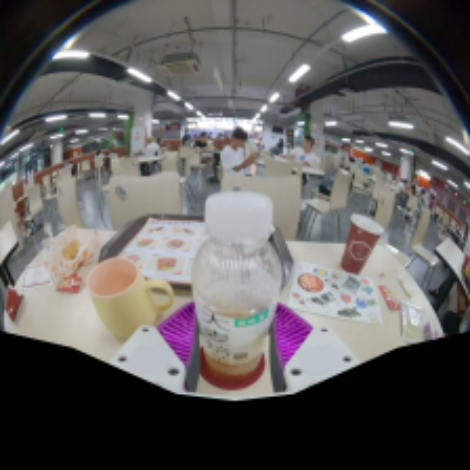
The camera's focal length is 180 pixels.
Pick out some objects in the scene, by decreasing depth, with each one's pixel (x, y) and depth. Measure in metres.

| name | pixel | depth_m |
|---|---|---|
| beige chair | [338, 198] | 1.694 |
| beige chair | [273, 168] | 1.595 |
| beige chair | [385, 208] | 1.073 |
| beige chair | [284, 191] | 0.746 |
| beige chair | [131, 198] | 0.673 |
| dark serving tray | [118, 242] | 0.391 |
| red paper cup | [366, 233] | 0.320 |
| yellow mug | [120, 294] | 0.175 |

